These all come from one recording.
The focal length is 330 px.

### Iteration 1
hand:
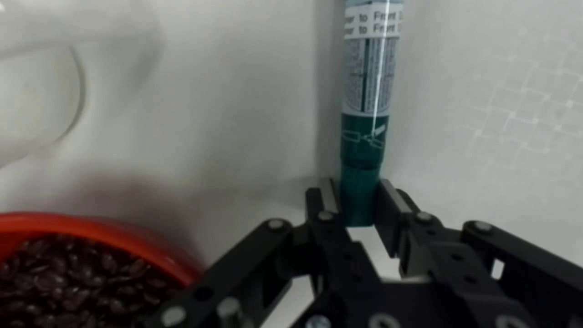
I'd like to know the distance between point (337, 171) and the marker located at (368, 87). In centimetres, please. 4.6 centimetres
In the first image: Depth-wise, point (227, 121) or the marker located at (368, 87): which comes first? The marker located at (368, 87)
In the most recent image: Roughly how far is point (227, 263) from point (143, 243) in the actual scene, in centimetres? 3.5 centimetres

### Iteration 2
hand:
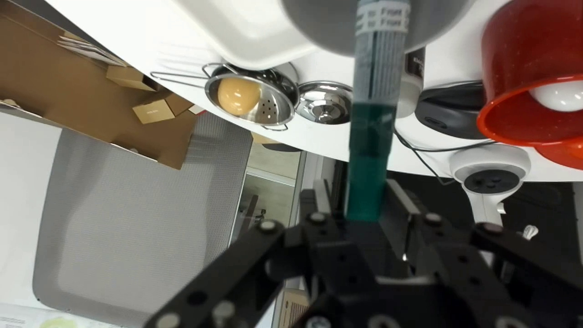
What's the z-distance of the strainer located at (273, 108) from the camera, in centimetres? 37.7 centimetres
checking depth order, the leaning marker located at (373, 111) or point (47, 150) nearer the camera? The leaning marker located at (373, 111)
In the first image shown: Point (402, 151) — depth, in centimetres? 16.0 centimetres
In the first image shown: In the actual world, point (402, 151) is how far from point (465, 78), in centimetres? 4.2 centimetres
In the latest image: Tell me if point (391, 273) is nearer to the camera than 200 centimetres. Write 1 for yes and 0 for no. 1
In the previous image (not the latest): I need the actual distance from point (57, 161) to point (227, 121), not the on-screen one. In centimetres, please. 8.6 centimetres
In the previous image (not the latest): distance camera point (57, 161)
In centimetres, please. 16.3 centimetres
